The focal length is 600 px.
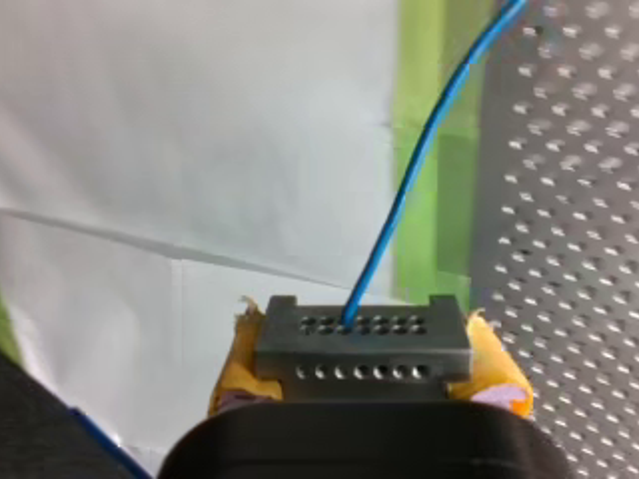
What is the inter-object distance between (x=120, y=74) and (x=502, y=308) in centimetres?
30.0

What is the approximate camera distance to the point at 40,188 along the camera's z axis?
496mm

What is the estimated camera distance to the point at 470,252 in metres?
0.374

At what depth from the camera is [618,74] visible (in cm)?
30.6

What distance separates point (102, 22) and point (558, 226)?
0.320 metres

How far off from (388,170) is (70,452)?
45.0cm

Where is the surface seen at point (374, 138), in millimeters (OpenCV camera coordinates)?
(34, -62, 369)

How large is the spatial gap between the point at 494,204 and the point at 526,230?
25 mm

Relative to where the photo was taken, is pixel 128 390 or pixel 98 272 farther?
pixel 128 390

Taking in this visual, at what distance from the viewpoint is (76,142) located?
46.2cm

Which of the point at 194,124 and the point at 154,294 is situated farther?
the point at 154,294

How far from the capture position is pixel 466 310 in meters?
0.392

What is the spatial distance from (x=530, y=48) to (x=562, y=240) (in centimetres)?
11.1

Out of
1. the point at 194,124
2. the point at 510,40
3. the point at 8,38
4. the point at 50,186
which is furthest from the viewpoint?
the point at 50,186

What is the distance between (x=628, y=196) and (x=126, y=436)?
509mm

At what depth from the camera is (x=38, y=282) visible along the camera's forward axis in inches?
21.42

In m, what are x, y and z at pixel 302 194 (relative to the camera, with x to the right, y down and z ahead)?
(-0.011, -0.030, 0.403)

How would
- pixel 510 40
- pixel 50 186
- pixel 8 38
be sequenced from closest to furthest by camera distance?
pixel 510 40 < pixel 8 38 < pixel 50 186

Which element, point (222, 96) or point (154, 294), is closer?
point (222, 96)

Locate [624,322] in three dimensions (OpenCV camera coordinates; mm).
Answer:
(186, 51, 358)

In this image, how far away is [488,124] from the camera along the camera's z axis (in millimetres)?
340

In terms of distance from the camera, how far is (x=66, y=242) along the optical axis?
510 millimetres

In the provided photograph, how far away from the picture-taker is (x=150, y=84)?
41.7 cm
